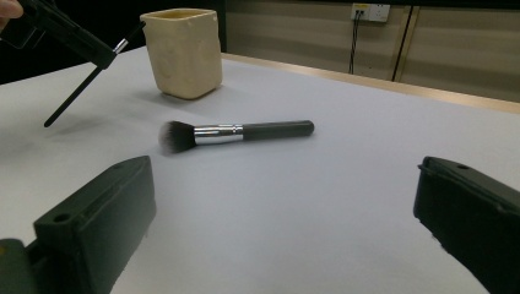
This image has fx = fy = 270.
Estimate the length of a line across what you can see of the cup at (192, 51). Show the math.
True size: about 9.8 cm
Endpoints: (149, 58), (220, 48)
Apparent size = sqrt((220 - 149)^2 + (58 - 48)^2) = 72 px
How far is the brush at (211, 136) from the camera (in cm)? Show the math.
True size: about 15.9 cm
Endpoints: (159, 137), (308, 135)
Apparent size = sqrt((308 - 159)^2 + (137 - 135)^2) = 149 px
Depth = focal length * true size / apparent size = 270 * 15.9 / 149 = 28.8 cm
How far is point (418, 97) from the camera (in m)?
0.37
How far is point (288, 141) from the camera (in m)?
0.29
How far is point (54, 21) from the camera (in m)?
0.25
